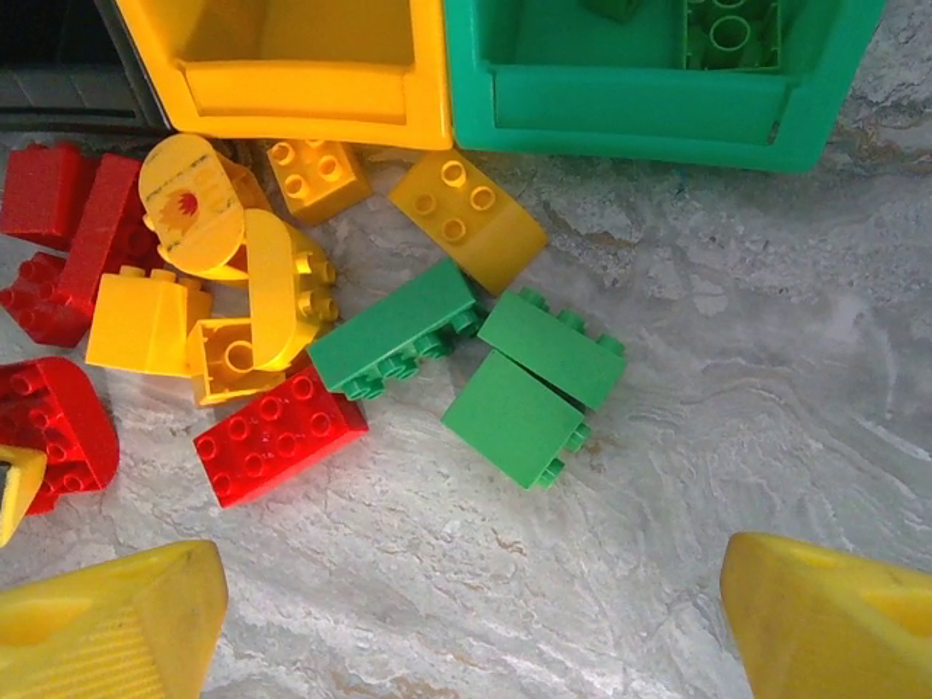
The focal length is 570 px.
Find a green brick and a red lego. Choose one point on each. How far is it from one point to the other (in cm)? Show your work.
Green brick: pixel (519, 423), depth ≈ 19.0 cm
Red lego: pixel (299, 423), depth ≈ 22.4 cm
Difference in the image plane ≈ 8.4 cm
Depth difference = 22.4 - 19.0 = 3.4 cm
Distance = sqrt(difference in the image plane^2 + depth difference^2) = sqrt(8.4^2 + 3.4^2) = 9.1 cm
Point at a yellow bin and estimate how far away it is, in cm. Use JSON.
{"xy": [351, 72], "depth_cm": 20.2}
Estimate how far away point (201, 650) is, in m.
0.09
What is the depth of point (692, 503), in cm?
20.4
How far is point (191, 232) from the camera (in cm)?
22.8
